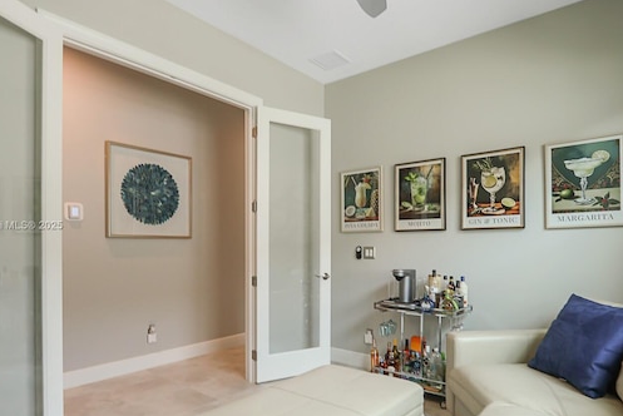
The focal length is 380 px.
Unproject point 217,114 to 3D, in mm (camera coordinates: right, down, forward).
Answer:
(-1032, -1013, 4182)

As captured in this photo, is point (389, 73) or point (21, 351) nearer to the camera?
point (21, 351)

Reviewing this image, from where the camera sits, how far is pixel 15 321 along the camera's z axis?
72.3 inches

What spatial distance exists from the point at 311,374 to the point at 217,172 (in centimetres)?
263

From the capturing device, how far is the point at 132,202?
339cm

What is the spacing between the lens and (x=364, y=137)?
3698mm

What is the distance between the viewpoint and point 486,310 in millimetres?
2921

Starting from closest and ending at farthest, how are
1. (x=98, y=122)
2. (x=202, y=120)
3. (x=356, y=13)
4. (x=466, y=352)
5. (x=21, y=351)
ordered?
(x=21, y=351)
(x=466, y=352)
(x=356, y=13)
(x=98, y=122)
(x=202, y=120)

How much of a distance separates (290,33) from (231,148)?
5.38 feet

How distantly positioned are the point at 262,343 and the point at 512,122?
102 inches

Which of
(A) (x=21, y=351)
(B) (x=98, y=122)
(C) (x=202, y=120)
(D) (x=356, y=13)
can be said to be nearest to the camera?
(A) (x=21, y=351)

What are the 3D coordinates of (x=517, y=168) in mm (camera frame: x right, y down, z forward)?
(1506, -284, 2839)

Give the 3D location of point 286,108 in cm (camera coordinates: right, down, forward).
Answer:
(-24, -93, 359)

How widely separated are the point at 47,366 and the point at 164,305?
1.70m

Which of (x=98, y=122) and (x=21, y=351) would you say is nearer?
(x=21, y=351)

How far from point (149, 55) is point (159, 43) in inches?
6.2

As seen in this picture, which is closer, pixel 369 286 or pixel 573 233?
pixel 573 233

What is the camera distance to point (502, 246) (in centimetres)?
289

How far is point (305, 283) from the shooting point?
138 inches

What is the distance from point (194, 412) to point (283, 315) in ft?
3.64

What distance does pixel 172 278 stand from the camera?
3.66 m

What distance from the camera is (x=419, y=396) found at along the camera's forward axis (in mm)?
1982

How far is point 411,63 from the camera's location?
3425 millimetres
